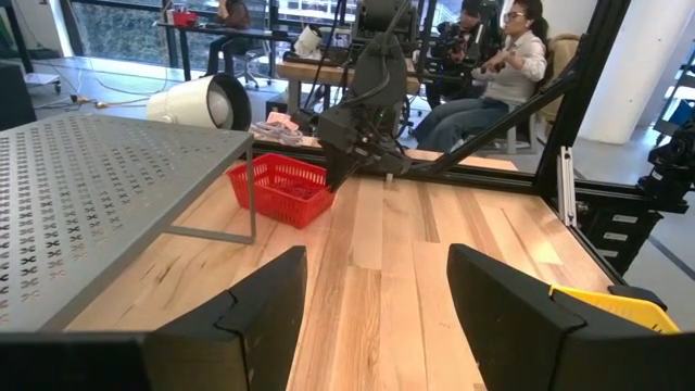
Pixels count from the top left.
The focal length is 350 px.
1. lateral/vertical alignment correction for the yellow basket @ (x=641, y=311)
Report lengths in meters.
0.288 m to the right / 0.174 m down.
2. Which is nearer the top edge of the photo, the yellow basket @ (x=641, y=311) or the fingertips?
The fingertips.
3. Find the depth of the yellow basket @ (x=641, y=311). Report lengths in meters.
0.356 m.
